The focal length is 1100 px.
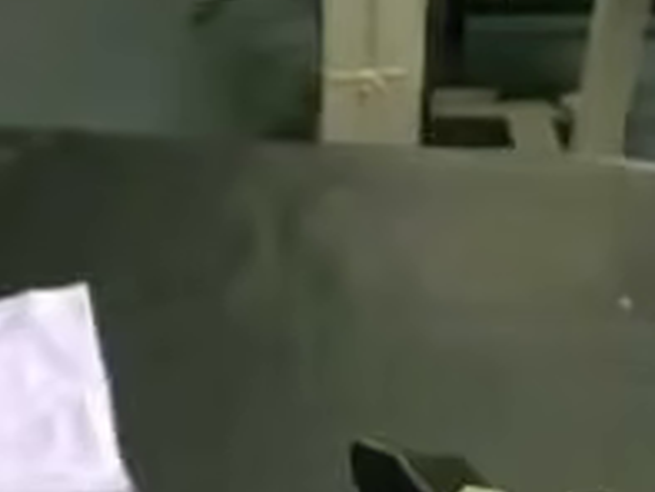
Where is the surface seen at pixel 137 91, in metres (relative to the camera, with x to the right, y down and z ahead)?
(-0.380, -0.310, 2.167)

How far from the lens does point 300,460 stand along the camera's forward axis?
36.0 cm

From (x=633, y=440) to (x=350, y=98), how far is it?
3.152 feet

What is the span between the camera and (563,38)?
2.211 metres

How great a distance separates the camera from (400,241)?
448 millimetres

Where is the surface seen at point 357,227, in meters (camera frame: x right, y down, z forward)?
(0.010, -0.008, 0.456)

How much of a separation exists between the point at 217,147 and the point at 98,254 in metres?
0.087

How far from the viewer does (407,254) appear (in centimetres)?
44.2

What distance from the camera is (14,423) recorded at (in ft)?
1.206

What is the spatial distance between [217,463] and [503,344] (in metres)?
0.112

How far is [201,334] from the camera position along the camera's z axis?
15.97 inches

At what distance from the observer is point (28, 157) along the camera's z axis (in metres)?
0.498

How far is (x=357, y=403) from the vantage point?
380 millimetres

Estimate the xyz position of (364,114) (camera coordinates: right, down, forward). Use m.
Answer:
(0.038, -0.154, 1.310)

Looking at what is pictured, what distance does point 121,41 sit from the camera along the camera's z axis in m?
2.339

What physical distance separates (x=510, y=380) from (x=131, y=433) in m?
0.129

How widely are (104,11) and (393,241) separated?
2.148 metres

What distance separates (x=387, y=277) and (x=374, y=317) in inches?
0.90
